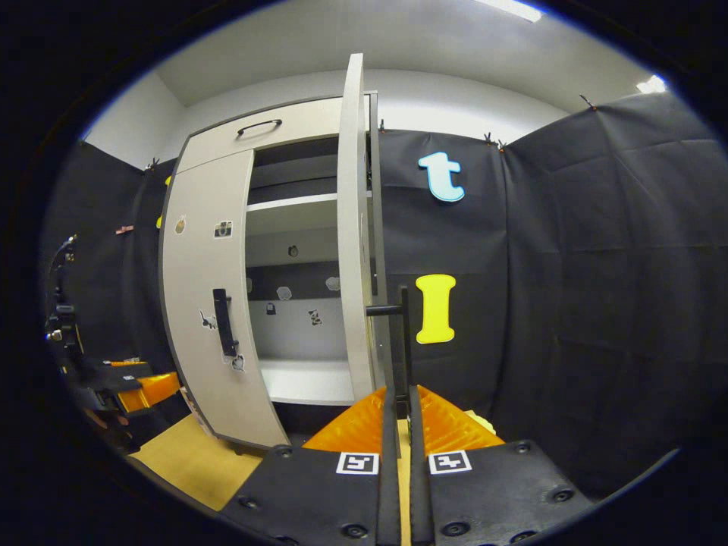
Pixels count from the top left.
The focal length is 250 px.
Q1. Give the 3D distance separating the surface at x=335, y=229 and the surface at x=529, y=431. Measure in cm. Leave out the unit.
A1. 123.2

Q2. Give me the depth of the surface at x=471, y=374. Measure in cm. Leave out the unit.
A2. 86.8

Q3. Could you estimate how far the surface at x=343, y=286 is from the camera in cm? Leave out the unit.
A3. 16.9

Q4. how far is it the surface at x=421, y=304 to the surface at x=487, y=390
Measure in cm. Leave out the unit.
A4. 57.6

